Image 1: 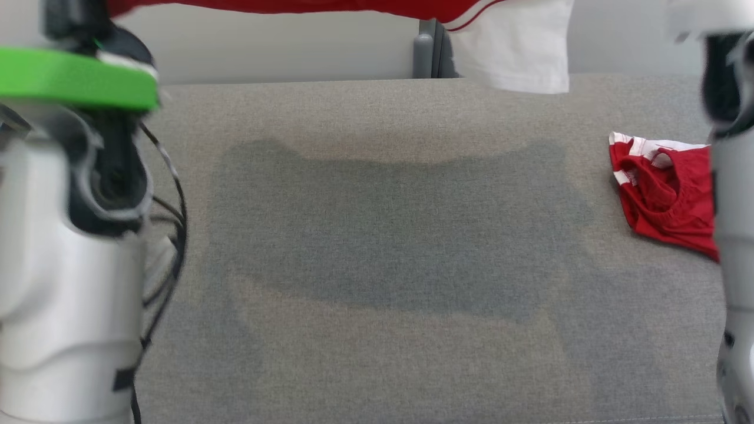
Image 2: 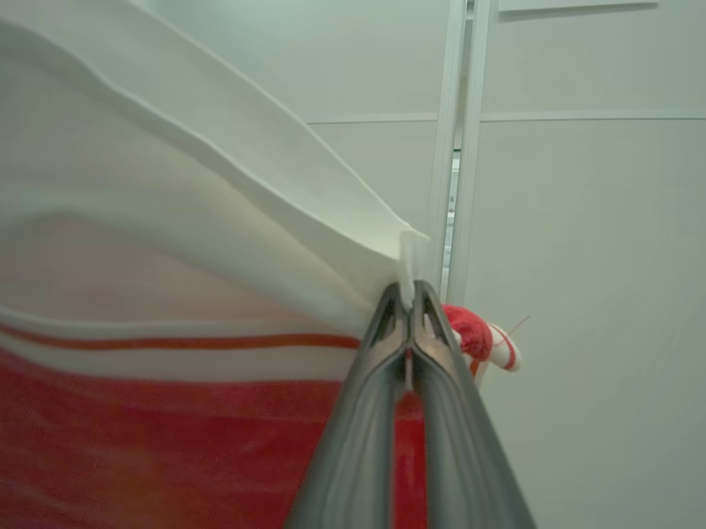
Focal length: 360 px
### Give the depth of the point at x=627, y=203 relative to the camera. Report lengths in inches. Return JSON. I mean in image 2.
{"result_in": 19.2}

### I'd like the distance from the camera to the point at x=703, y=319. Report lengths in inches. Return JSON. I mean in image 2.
{"result_in": 17.0}

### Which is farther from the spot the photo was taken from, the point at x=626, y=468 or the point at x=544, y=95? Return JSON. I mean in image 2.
{"result": "point at x=544, y=95"}

